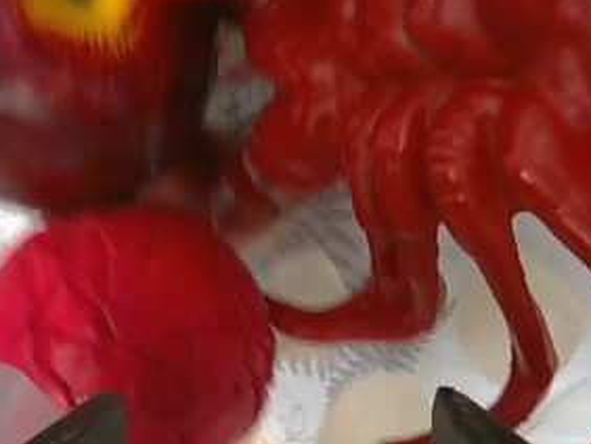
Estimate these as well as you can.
Operator: Depth to the spot at pixel [61, 275], please. A rough figure will do.
Robot: 17 cm
Operator: If I drew a straight line from the spot at pixel [545, 440] to the spot at pixel [313, 241], how long would it be? A rough figure will do.
Robot: 9 cm
Operator: Which is the more faraway one, the spot at pixel [545, 440] or the spot at pixel [460, 428]?
Robot: the spot at pixel [545, 440]
Operator: Say the depth of the spot at pixel [313, 241]. A rough figure will do.
Robot: 24 cm
Operator: Please tell me the depth of the spot at pixel [589, 390] as seen from the camera. A rough figure will do.
Robot: 20 cm
